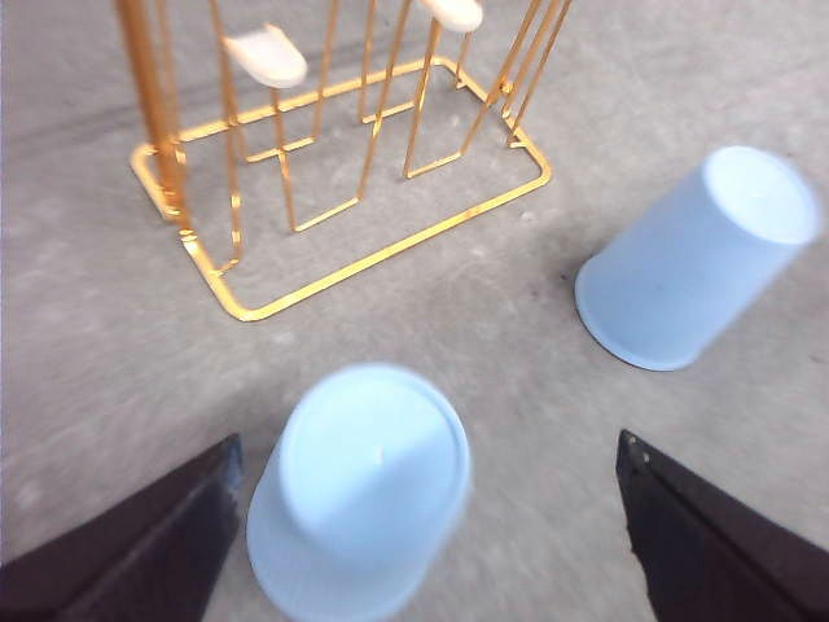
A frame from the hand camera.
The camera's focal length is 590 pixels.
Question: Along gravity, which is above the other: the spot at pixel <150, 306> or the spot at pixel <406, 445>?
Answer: The one that's higher is the spot at pixel <406, 445>.

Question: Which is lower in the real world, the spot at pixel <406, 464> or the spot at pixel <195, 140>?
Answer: Of the spot at pixel <406, 464> and the spot at pixel <195, 140>, the spot at pixel <195, 140> is lower.

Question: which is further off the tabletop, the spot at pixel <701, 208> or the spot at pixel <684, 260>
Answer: Of the spot at pixel <701, 208> and the spot at pixel <684, 260>, the spot at pixel <701, 208> is higher.

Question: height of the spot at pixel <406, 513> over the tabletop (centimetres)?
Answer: The spot at pixel <406, 513> is 11.1 centimeters above the tabletop.

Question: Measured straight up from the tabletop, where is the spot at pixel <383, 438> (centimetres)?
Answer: Relative to the tabletop, the height of the spot at pixel <383, 438> is 11.1 centimeters.

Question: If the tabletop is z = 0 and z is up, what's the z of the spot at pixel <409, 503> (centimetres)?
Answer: The spot at pixel <409, 503> is 11.1 centimeters above the tabletop.

